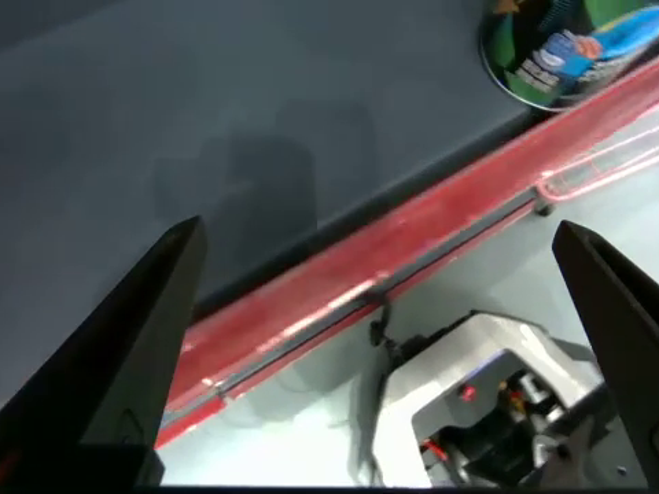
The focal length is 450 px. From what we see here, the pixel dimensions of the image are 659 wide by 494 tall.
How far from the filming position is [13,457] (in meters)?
0.066

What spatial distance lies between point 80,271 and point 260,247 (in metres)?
0.071

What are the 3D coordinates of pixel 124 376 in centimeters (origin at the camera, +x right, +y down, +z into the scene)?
(-3.7, 2.4, 8.2)

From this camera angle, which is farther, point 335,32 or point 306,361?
point 306,361

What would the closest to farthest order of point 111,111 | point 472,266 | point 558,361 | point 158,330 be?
point 158,330 < point 111,111 < point 558,361 < point 472,266

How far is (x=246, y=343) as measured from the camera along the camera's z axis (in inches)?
7.99

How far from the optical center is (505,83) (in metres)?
0.209

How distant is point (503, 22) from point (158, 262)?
7.10 inches

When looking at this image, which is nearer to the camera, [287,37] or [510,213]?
[287,37]

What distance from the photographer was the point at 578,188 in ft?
4.144

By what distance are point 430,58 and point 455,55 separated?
1.3cm

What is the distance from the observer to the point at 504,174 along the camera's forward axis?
0.725 feet

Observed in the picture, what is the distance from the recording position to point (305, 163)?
199 mm

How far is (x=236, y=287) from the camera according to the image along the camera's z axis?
185 millimetres

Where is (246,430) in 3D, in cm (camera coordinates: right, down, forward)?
(-19.0, 41.9, 102.3)

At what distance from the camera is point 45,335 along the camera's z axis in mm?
175

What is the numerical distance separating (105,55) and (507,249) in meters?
1.197

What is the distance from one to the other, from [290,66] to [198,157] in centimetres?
6.1

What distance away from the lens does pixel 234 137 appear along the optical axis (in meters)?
0.200

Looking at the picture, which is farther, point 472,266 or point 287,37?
point 472,266

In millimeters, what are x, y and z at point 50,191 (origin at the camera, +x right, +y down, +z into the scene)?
(-115, -23, 189)

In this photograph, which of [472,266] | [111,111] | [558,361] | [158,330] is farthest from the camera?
[472,266]

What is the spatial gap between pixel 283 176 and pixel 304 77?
50 mm
